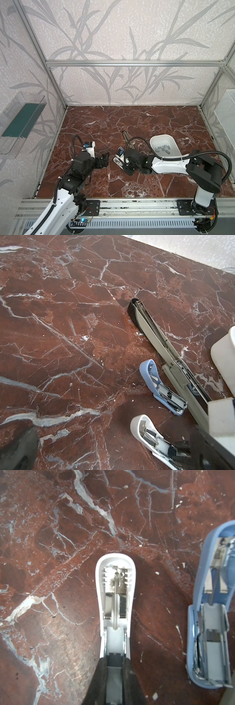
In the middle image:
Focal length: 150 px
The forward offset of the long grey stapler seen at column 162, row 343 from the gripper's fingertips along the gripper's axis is 8 inches.
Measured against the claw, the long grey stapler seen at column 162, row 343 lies right.
